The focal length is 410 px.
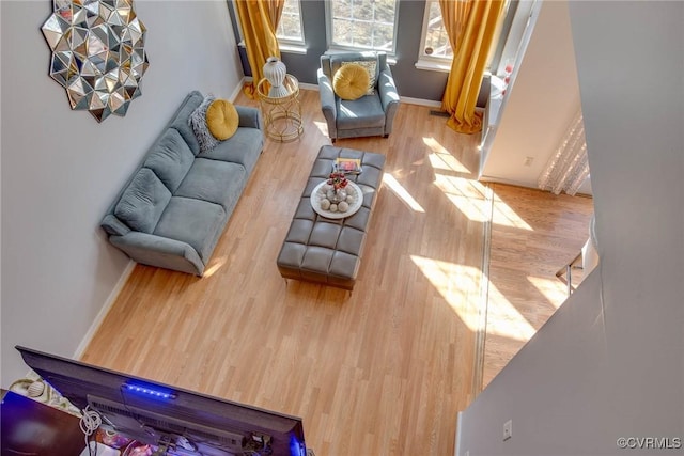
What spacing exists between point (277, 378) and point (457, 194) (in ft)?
8.69

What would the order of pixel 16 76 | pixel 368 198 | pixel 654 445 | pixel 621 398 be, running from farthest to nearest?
pixel 368 198 → pixel 16 76 → pixel 621 398 → pixel 654 445

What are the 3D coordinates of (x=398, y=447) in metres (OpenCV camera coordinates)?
(0.41, 1.61, 2.97)

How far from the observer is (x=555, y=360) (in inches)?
62.6

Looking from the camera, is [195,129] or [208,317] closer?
[208,317]

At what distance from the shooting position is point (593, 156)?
64.4 inches

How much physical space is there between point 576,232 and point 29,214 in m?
4.70

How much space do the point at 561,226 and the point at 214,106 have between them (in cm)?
382

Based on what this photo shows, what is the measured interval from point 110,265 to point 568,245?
4.33m

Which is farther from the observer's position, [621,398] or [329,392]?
[329,392]

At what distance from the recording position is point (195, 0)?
4.42 meters

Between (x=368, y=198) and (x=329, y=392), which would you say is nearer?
(x=329, y=392)

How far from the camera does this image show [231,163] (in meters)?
4.36

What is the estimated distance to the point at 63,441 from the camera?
1.76 m

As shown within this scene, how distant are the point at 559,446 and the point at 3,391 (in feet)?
7.08

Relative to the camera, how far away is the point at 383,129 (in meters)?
4.93

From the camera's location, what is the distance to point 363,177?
4.09 meters

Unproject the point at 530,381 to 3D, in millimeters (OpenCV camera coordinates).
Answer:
(830, 677, 1792)

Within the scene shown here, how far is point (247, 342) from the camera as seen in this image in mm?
3506

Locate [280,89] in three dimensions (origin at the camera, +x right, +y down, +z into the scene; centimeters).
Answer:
(-71, -161, 471)

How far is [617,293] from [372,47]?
182 inches

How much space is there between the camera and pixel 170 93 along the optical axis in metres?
4.26

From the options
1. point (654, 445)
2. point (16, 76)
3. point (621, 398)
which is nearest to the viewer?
point (654, 445)
